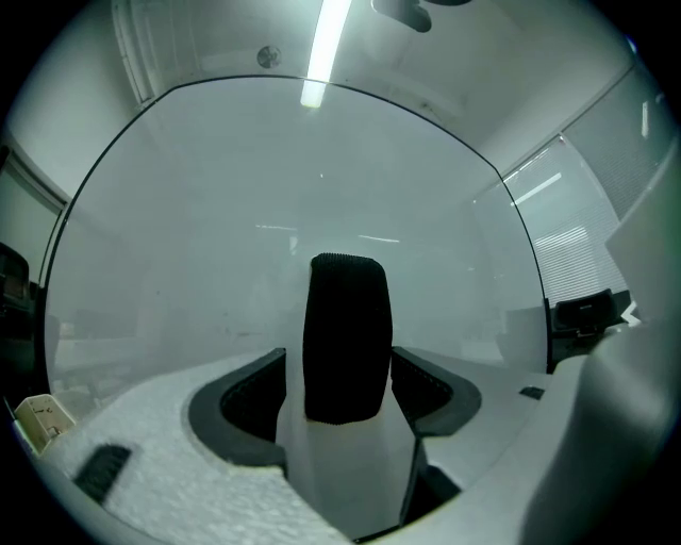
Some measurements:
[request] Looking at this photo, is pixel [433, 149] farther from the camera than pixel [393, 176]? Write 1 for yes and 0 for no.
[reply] 1
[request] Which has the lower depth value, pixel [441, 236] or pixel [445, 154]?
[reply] pixel [441, 236]
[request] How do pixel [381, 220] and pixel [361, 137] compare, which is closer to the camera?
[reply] pixel [381, 220]
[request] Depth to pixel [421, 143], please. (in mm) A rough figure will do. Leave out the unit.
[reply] 256
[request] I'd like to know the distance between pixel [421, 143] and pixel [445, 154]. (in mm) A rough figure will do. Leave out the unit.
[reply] 73
